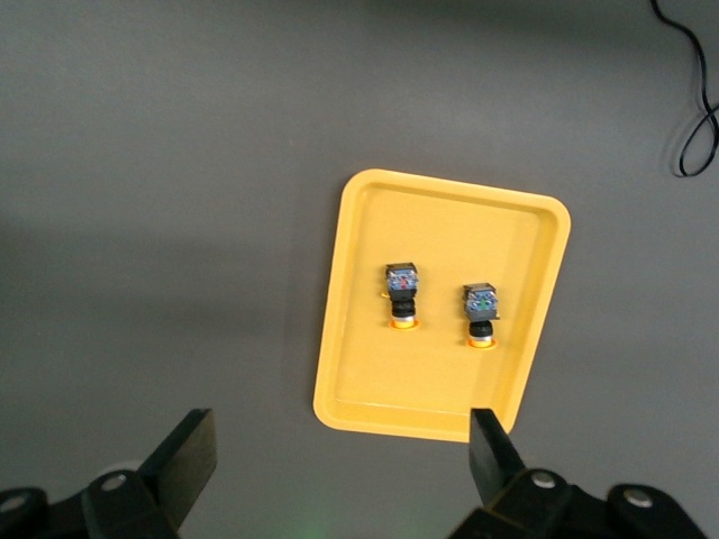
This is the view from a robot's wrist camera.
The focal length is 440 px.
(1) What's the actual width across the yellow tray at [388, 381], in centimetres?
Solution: ~26.2 cm
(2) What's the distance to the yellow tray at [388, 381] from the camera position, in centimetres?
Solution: ~57.7 cm
